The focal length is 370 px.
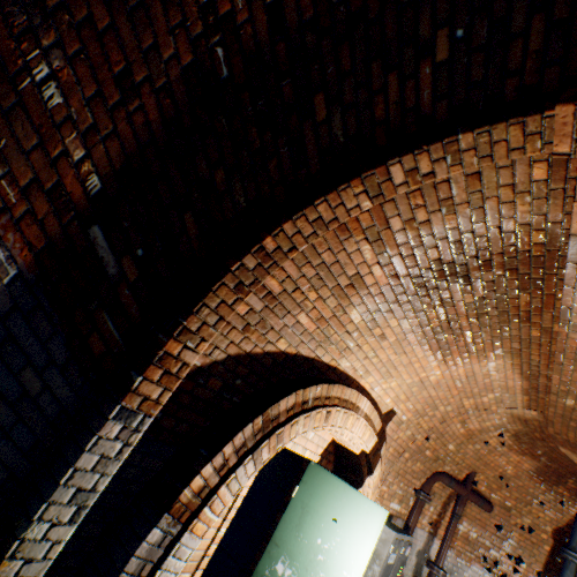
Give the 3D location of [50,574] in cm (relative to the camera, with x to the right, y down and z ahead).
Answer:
(-140, 169, 235)

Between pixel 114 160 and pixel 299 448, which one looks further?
pixel 299 448

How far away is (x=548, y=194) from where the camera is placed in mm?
2237

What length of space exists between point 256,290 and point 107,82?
150 cm

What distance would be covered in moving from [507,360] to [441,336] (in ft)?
3.65

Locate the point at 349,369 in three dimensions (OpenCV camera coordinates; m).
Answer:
(0.66, 0.87, 3.93)

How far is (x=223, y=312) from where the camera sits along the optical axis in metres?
2.43

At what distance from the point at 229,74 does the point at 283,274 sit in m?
1.32

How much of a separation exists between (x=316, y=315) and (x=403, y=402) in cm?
263

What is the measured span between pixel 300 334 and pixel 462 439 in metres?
5.32

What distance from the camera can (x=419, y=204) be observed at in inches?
99.2

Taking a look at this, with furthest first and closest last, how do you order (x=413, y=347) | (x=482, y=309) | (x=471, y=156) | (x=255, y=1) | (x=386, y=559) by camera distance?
(x=386, y=559)
(x=413, y=347)
(x=482, y=309)
(x=471, y=156)
(x=255, y=1)

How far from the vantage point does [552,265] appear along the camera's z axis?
2763 mm

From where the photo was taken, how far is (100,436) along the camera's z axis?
6.92 ft

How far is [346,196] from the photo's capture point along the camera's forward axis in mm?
2321

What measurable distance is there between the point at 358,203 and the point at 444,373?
3278mm

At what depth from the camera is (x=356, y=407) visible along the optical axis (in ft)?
13.6

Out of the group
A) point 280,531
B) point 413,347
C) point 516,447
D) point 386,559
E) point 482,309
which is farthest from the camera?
point 516,447

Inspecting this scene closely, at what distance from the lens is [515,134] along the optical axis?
76.4 inches

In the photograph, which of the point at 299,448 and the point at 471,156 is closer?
the point at 471,156

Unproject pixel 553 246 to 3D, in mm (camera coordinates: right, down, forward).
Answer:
(1964, -310, 2590)

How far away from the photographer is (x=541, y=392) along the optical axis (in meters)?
4.88

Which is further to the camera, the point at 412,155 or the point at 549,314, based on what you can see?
the point at 549,314
